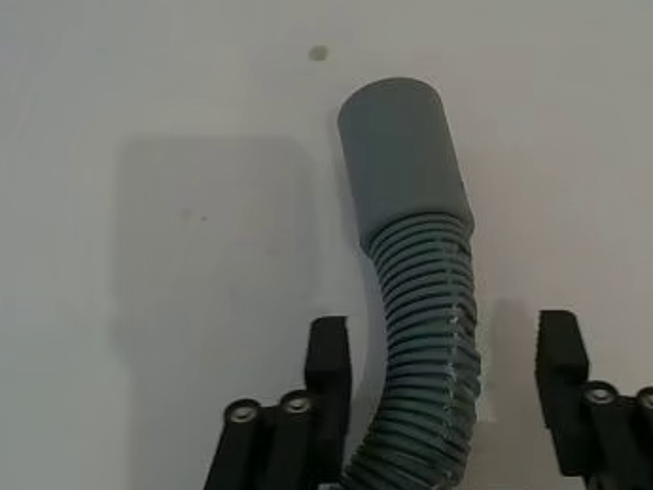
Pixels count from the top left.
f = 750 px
Which of point <173, 229> and point <203, 21> is at the front, depth-wise?
Answer: point <173, 229>
Which of point <451, 441> and point <169, 137> is at the front, depth-wise?
Answer: point <451, 441>
Which of point <483, 218> and point <101, 10> is at the front, depth-wise?
Answer: point <483, 218>
Depth reading at point <358, 309>?
Answer: 19.8 centimetres
